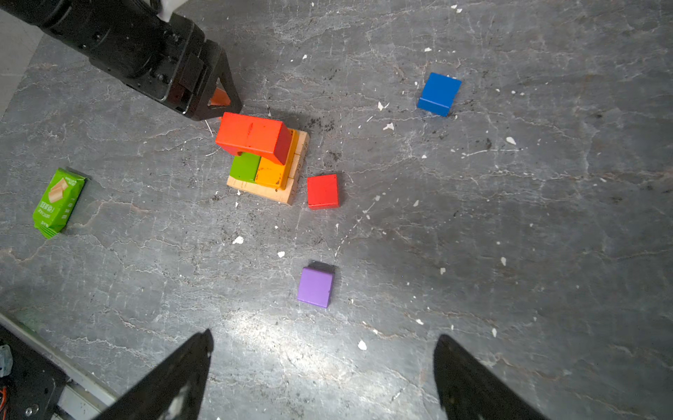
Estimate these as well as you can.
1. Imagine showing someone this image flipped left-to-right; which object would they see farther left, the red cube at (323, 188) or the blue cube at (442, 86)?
The blue cube.
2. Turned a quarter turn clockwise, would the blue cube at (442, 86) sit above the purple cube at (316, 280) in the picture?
No.
